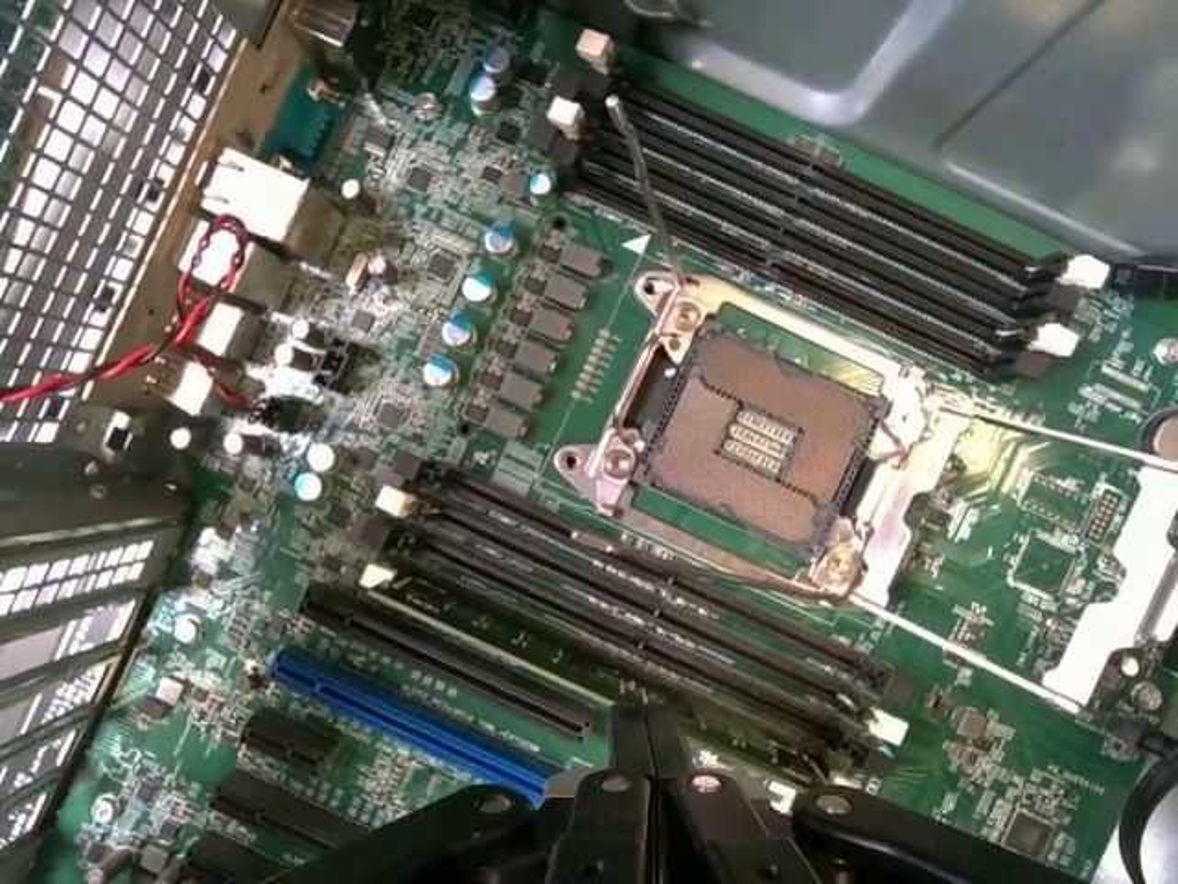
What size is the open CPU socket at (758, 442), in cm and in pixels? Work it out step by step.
Actual span: about 8.6 cm
Opposite edges: (627, 383), (906, 510)
Span in pixels = sqrt((906 - 627)^2 + (510 - 383)^2) = 307 px
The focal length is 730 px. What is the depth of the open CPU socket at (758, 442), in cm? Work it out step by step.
Distance = focal length * actual span / span in pixels = 730 * 8.6 / 307 = 20.4 cm
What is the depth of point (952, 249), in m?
0.21
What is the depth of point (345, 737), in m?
0.21
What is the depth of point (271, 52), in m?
0.19
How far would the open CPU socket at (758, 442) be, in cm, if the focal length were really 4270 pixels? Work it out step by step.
Distance = focal length * actual span / span in pixels = 4270 * 8.6 / 307 = 119.6 cm
